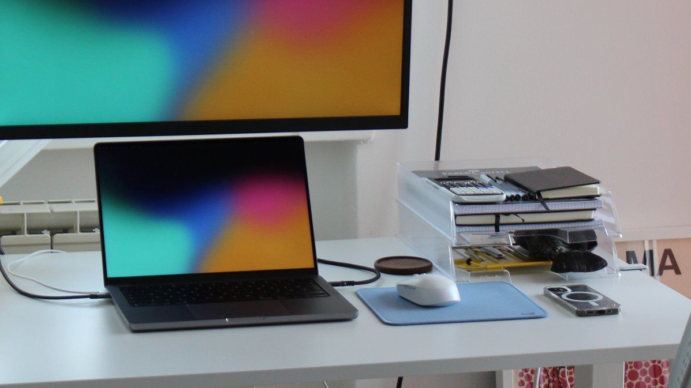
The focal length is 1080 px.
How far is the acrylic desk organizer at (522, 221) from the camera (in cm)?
164.4
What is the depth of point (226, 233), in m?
1.519
